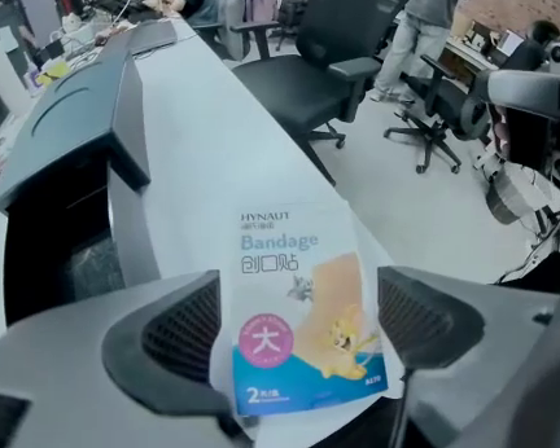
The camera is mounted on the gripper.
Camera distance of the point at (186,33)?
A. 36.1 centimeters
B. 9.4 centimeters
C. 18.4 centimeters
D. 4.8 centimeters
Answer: A. 36.1 centimeters
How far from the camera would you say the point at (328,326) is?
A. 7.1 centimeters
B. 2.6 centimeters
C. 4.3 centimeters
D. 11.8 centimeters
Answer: D. 11.8 centimeters
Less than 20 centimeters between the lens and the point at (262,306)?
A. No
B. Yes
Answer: B. Yes
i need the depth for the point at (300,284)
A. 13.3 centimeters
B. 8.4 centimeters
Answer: A. 13.3 centimeters
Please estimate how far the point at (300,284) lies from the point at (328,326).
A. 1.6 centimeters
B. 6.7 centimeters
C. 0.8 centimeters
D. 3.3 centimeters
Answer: D. 3.3 centimeters
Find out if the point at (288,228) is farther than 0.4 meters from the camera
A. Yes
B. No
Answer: B. No
